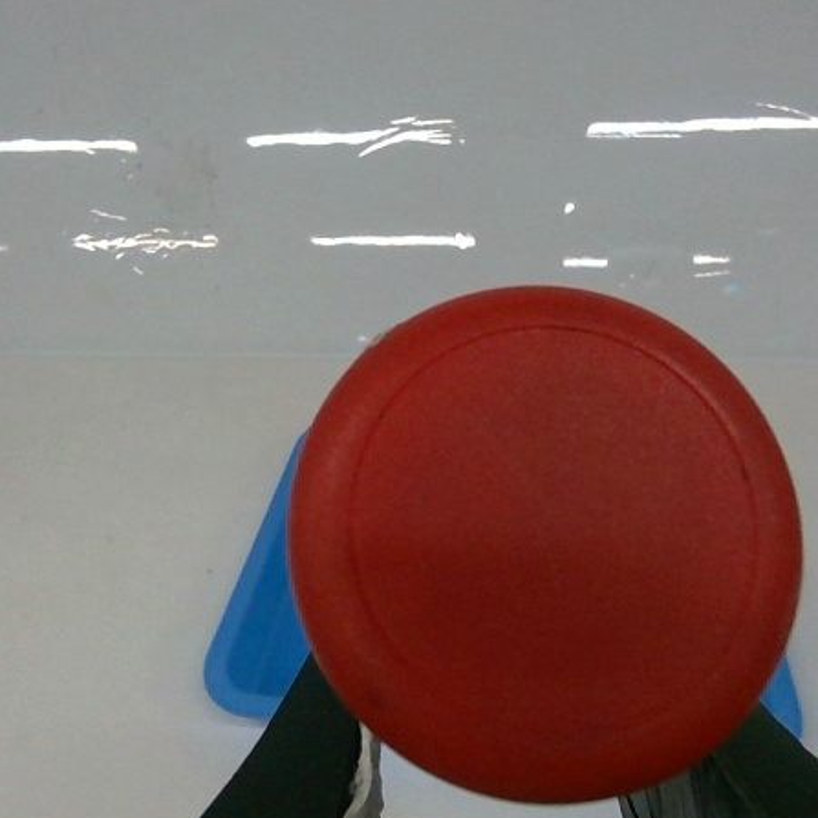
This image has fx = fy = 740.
(1) How wide is the red button at (544, 544) from the gripper's point of view? Round it. Answer in a sentence.
Solution: It's about 2 inches across.
